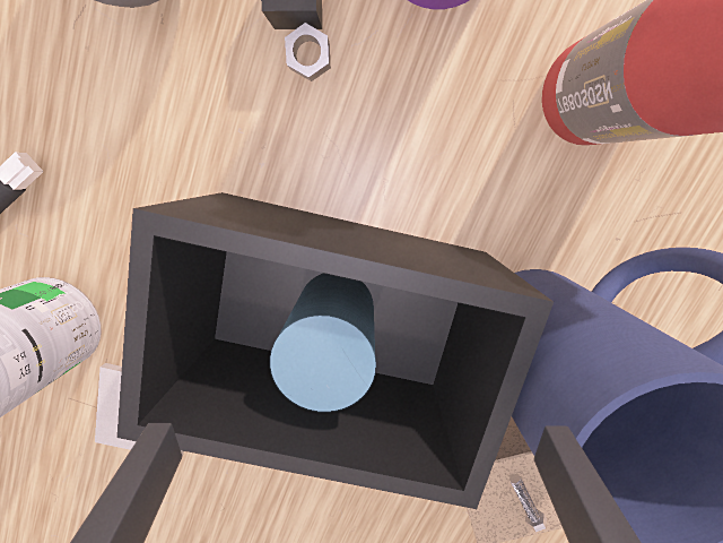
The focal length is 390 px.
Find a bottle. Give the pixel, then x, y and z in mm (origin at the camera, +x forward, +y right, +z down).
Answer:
[641, 76], at (122, 87, -61)

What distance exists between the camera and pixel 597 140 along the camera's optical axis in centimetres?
17.4

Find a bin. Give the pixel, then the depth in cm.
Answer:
[243,304], 21.8 cm

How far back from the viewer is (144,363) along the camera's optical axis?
0.143 meters

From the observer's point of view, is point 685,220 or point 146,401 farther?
point 685,220

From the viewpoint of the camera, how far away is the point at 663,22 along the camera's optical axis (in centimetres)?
11.4

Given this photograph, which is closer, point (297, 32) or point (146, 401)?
point (146, 401)

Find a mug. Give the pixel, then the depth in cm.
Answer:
(621, 363), 11.8 cm

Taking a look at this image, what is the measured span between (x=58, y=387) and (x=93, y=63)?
0.604 ft

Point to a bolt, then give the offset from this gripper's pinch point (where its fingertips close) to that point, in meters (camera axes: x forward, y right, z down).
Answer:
[528, 505], offset (0.099, 0.087, 0.075)

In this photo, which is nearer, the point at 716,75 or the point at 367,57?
the point at 716,75

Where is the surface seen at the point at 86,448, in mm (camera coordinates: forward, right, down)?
(248, -173, 111)

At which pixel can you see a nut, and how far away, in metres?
(297, 41), 0.180 metres

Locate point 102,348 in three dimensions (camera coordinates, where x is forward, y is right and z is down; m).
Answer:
(0.230, -0.152, 0.045)

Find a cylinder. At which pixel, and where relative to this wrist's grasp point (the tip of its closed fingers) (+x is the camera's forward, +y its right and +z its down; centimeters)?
[327, 345], offset (4.7, -1.2, -1.7)

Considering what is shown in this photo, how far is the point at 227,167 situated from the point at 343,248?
3.87 inches

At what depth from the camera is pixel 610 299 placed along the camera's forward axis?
0.183m

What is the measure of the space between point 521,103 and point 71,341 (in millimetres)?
253

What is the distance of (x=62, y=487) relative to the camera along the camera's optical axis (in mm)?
256

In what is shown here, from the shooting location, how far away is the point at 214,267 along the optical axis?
19.5 cm

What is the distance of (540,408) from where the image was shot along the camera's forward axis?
13.2 cm

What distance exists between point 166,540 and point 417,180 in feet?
0.939

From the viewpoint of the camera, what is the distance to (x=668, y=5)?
114 mm
